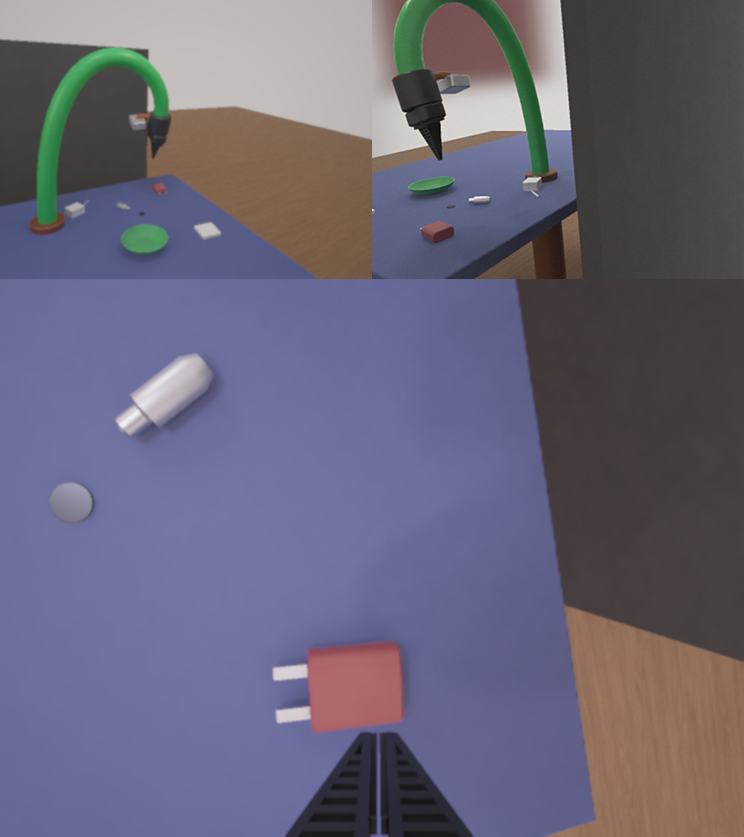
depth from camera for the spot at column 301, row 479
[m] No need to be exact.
0.25 m
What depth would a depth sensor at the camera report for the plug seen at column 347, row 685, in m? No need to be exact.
0.25 m
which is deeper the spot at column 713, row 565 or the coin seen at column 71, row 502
the spot at column 713, row 565
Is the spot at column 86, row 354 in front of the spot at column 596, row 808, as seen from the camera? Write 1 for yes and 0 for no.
1
